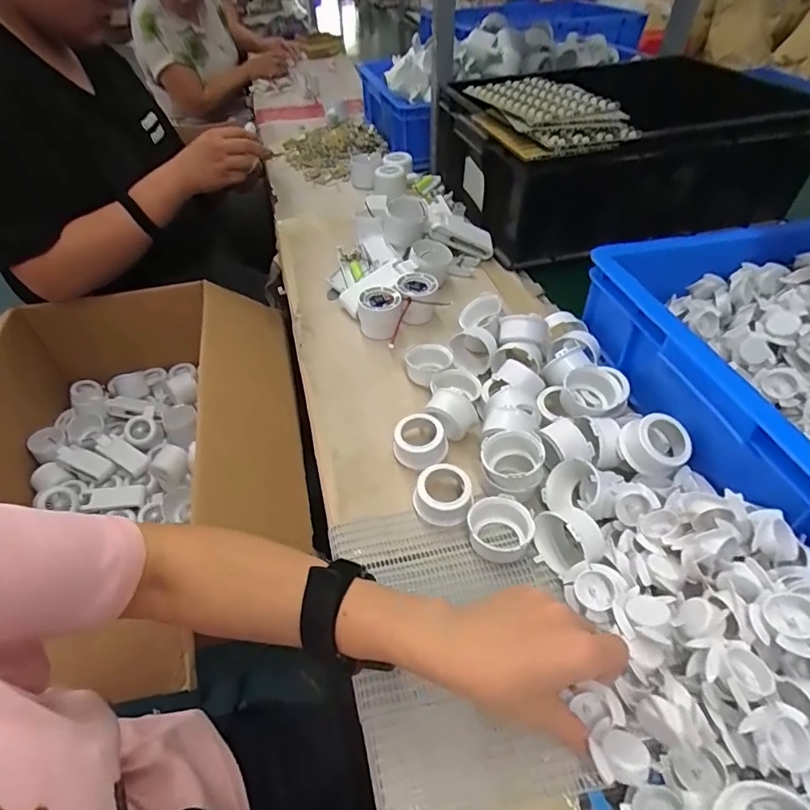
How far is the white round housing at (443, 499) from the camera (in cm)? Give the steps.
Endpoints: (442, 463), (442, 527)
Actual size ≈ 5.7 cm
Size in pixels = 527 − 463 = 64 px
Focal length ≈ 500 px
Depth = focal length × actual size / size in pixels = 500 × 5.7 / 64 = 44.5 cm
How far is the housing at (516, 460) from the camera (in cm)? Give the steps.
Endpoints: (517, 430), (518, 498)
Actual size ≈ 6.2 cm
Size in pixels = √((518 − 517)² + (498 − 430)²) = 68 px
Depth = focal length × actual size / size in pixels = 500 × 6.2 / 68 = 45.6 cm
